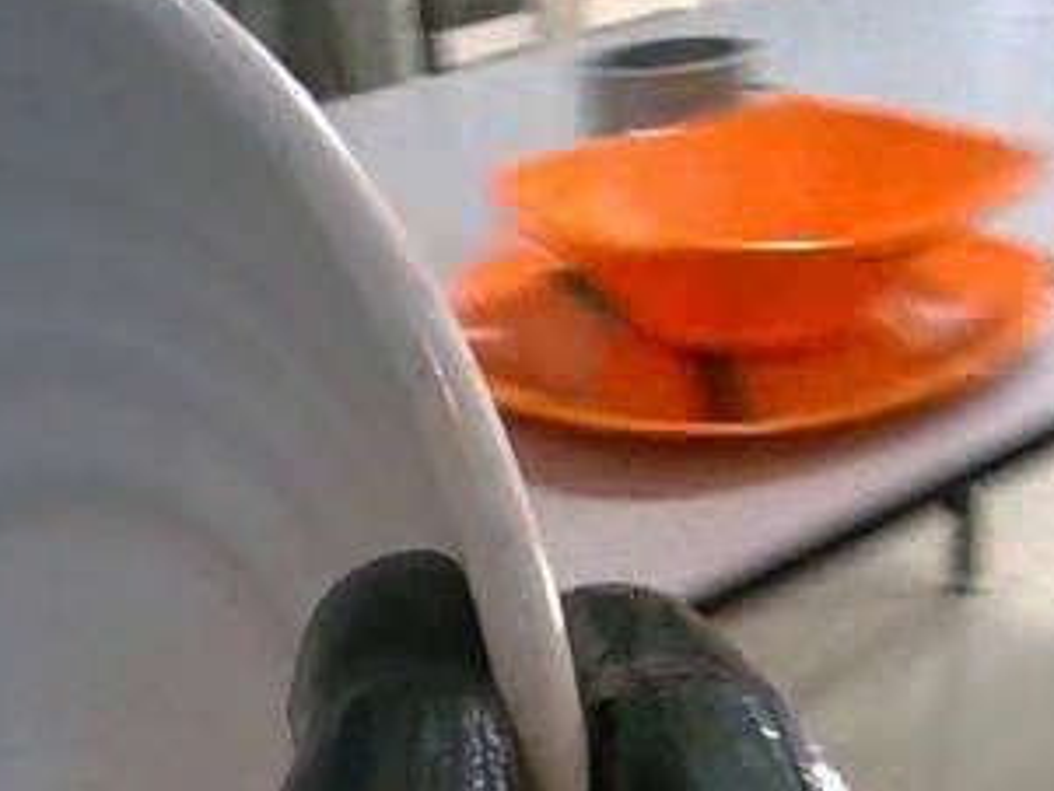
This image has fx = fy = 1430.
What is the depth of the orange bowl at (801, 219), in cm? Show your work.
True size ≈ 16.5 cm
Opposite edges: (586, 268), (1037, 166)
Size in the image = √((1037 - 586)² + (268 - 166)²) = 462 px
Depth = focal length × true size / size in the image = 1430 × 16.5 / 462 = 51.1 cm
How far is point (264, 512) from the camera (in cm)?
12.3
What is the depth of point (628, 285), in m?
0.489
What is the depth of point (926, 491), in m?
0.403
